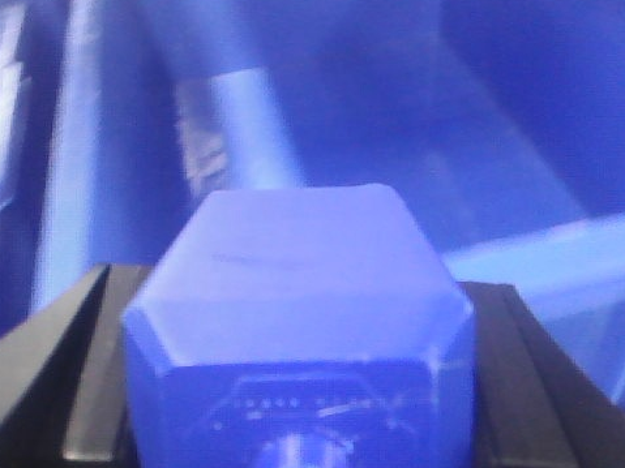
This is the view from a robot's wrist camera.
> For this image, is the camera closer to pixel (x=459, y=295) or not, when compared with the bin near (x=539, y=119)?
yes
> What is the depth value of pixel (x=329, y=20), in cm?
63.7 cm
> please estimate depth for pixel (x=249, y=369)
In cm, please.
7.0 cm
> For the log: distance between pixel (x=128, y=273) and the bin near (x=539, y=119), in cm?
45.9 cm
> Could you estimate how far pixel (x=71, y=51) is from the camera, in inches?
15.1 in
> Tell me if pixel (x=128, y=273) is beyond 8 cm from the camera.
yes
